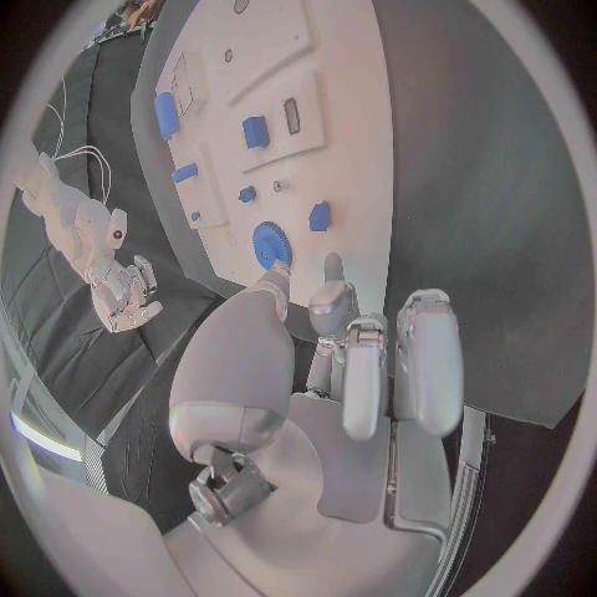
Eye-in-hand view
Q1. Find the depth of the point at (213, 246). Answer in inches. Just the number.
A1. 12.3

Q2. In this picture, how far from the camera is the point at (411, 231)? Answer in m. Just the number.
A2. 0.128

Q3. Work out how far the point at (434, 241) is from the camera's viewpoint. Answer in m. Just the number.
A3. 0.119

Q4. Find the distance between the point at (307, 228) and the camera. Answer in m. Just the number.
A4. 0.178

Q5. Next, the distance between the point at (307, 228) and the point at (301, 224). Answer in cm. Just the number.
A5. 0.8

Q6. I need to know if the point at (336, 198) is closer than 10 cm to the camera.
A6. no

